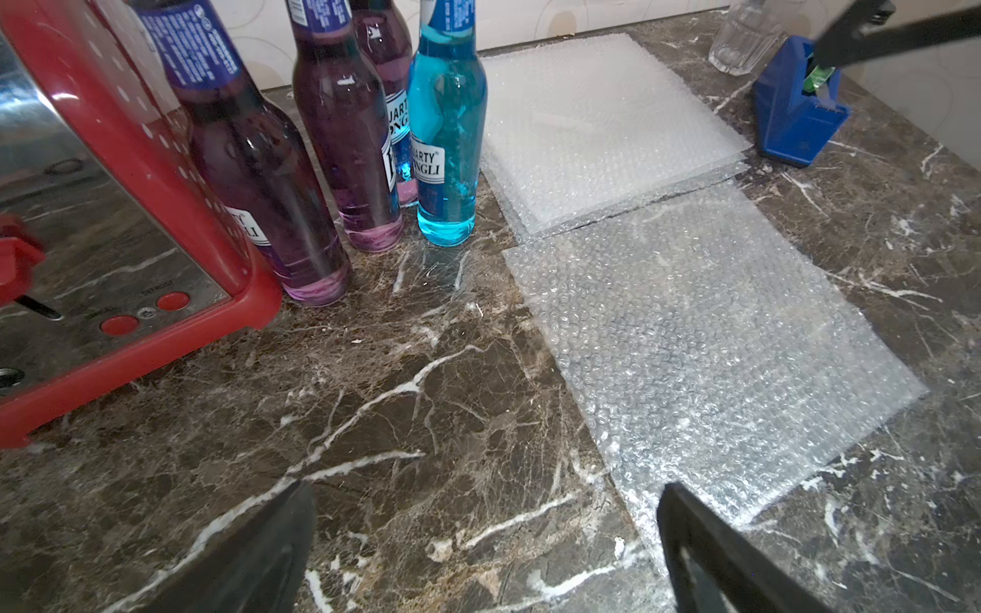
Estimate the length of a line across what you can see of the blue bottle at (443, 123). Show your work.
Actual size: about 5.0 cm
Edges: (409, 123), (484, 123)
Size in pixels = 484 - 409 = 75 px
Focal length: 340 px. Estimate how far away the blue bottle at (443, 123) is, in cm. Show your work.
Distance from the camera = focal length * actual size / size in pixels = 340 * 5.0 / 75 = 22.7 cm
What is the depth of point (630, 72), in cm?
47.2
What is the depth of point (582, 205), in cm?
35.6
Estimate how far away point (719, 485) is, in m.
0.254
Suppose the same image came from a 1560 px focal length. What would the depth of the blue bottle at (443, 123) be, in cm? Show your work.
Distance from the camera = focal length * actual size / size in pixels = 1560 * 5.0 / 75 = 104.0 cm
